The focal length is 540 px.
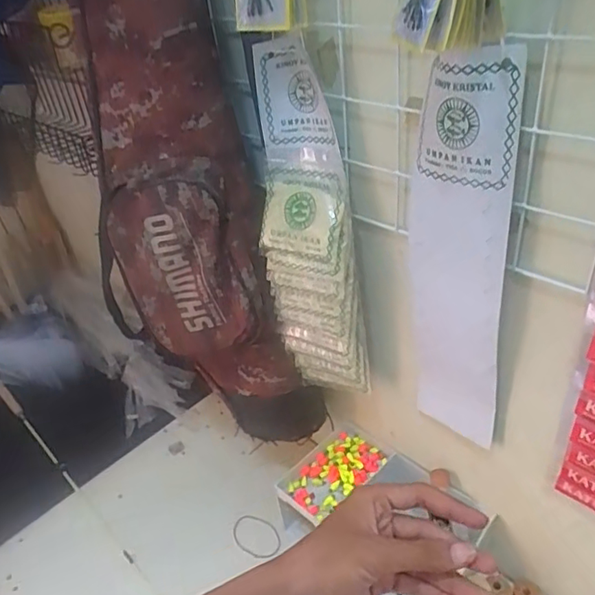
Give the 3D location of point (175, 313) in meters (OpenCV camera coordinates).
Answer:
(-0.143, 0.019, 0.636)

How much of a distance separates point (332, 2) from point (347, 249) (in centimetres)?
22.0

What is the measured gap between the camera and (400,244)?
53.3 cm

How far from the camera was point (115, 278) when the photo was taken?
1.11 meters

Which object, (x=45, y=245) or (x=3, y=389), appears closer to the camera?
(x=3, y=389)

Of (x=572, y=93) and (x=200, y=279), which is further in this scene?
(x=200, y=279)

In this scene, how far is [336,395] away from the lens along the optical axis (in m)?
0.77

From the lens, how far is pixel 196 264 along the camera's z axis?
60.5cm

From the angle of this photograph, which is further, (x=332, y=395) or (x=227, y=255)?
(x=332, y=395)

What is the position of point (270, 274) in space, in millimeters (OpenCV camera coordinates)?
(-30, -25, 599)

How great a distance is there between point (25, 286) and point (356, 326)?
3.059 ft

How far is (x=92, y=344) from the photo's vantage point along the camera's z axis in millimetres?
1057

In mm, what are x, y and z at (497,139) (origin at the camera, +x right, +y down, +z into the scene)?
(143, -113, 390)

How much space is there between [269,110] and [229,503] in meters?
0.56

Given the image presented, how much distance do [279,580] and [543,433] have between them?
30.1 cm

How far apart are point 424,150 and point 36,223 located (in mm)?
993

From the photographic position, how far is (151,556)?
0.75 m

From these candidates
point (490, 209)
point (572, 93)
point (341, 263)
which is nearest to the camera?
point (572, 93)

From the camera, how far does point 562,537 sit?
1.859 feet

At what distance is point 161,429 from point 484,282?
2.137 ft

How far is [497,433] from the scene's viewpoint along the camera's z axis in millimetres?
561

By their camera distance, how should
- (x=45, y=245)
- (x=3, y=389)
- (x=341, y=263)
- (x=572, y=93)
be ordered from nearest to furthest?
(x=572, y=93), (x=341, y=263), (x=3, y=389), (x=45, y=245)

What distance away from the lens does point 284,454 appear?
850mm
